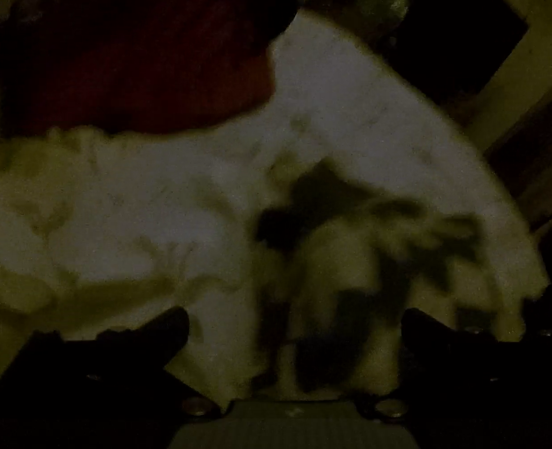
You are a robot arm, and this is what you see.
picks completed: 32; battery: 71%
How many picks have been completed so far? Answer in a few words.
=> 32 picks
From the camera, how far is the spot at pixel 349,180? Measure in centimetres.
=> 34 cm.
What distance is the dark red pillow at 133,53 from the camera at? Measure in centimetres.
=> 21 cm.
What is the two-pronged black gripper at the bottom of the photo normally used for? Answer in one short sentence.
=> It is used for grasping and picking things up.
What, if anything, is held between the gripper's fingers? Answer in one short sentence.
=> The gripper's fingers are open and not holding anything.
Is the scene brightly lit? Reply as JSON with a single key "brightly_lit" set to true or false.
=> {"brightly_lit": false}
